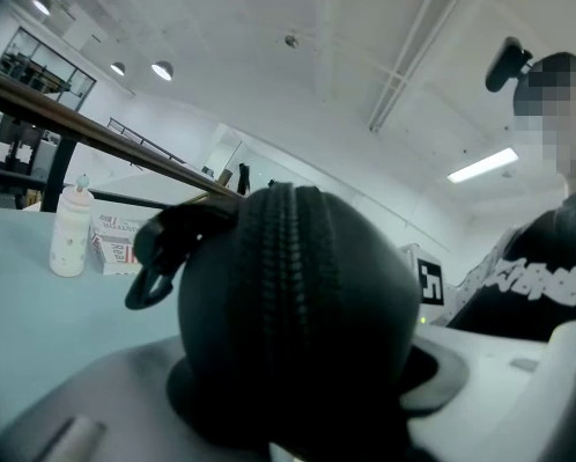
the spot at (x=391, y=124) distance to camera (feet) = 8
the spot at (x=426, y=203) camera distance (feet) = 10
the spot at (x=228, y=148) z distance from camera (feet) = 17
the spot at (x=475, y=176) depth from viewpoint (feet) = 6
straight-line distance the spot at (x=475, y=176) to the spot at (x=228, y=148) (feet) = 21
